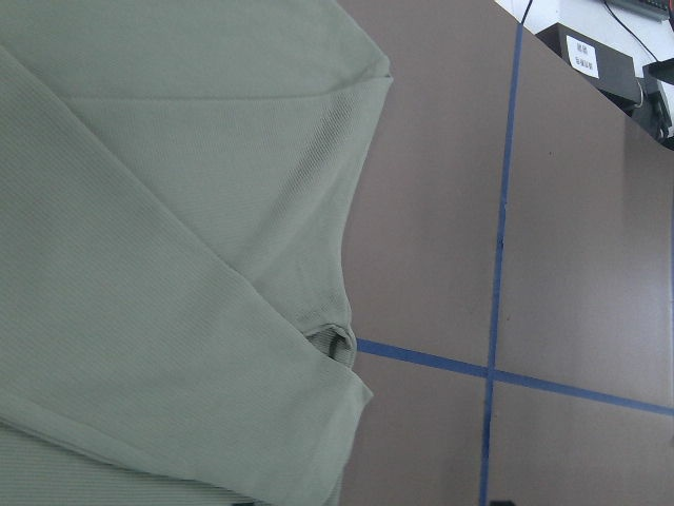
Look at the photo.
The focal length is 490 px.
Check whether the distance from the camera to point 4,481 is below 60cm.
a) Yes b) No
a)
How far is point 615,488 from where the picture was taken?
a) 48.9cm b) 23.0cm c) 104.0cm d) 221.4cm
a)
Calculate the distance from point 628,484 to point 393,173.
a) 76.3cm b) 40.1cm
b)
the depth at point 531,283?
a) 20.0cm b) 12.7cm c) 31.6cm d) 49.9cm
d)
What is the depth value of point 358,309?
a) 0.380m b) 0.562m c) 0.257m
a)
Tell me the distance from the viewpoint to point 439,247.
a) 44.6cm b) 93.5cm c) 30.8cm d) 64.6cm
a)
